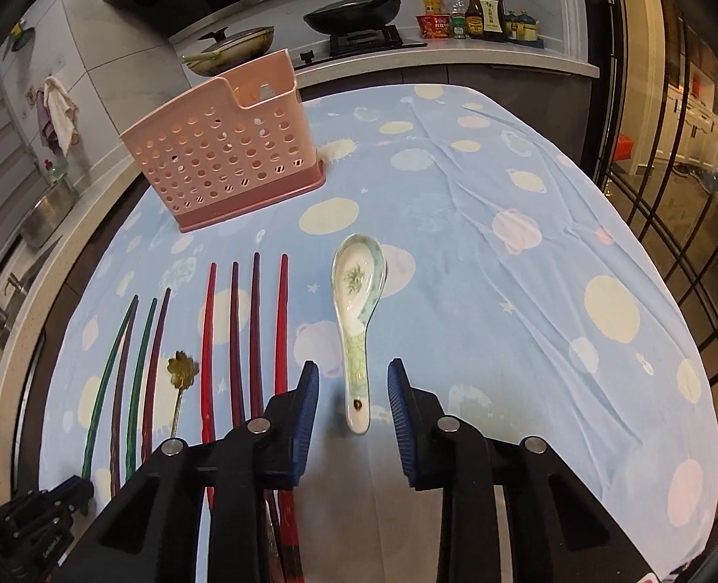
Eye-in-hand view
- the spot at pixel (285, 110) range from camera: 21.6 cm
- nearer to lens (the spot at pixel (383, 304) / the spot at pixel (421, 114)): the spot at pixel (383, 304)
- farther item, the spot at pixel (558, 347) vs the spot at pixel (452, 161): the spot at pixel (452, 161)
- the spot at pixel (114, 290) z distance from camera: 26.7 cm
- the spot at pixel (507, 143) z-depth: 28.1 cm
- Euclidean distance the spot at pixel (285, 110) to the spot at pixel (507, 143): 24.8 cm
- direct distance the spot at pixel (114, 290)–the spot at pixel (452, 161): 41.6 cm
